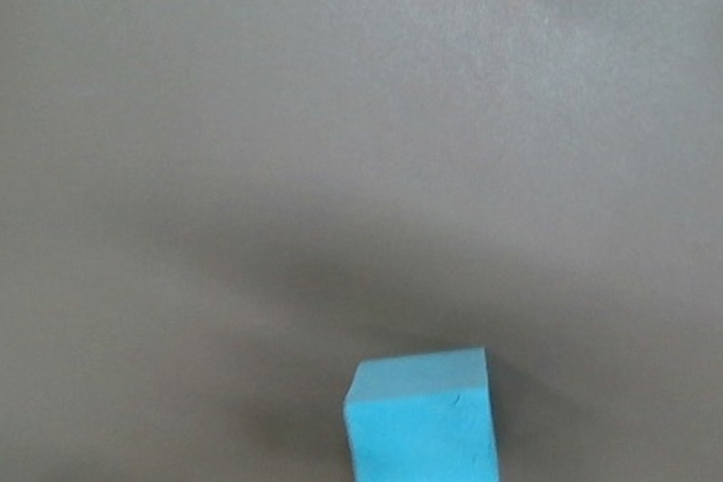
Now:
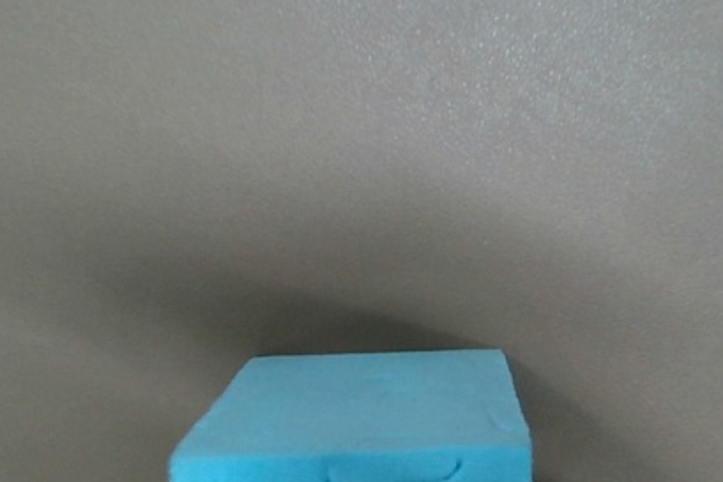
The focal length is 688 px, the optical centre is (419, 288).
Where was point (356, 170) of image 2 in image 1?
[437, 270]
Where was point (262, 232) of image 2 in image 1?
[394, 303]
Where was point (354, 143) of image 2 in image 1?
[436, 258]
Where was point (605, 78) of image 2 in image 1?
[553, 216]
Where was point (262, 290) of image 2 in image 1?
[396, 331]
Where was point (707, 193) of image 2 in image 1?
[610, 264]
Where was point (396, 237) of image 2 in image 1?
[460, 300]
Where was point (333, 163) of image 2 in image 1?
[426, 267]
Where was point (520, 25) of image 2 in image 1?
[510, 196]
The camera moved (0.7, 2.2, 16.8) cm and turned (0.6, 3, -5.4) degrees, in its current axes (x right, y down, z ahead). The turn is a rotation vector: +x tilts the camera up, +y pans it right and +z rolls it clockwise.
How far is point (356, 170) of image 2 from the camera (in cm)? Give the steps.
Match in image 1: (437, 270)
Lens distortion: small
Without the rotation = (437, 270) rotated by (-0.6, -3, 5.4) degrees = (402, 277)
Shift in y = 277 - 170 = 107 px
Pixels from centre = 277 - 288 = -11 px
Depth = (focal length * move down - pixels from centre * move ahead) / shift = (688 * 2.2 - (-11) * 16.8) / 107 = (1513.6 - (-184.8)) / 107 = 1698.4 / 107 = 15.9 cm
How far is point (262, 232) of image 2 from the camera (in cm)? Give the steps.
Match in image 1: (394, 303)
Lens distortion: small
Without the rotation = (394, 303) rotated by (-0.6, -3, 5.4) degrees = (356, 306)
Shift in x = 356 - 262 = 94 px
Pixels from centre = 356 - 419 = -63 px
Depth = (focal length * move right - pixels from centre * move ahead) / shift = (688 * 0.7 - (-63) * 16.8) / 94 = (481.6 - (-1058.4)) / 94 = 1540 / 94 = 16.4 cm
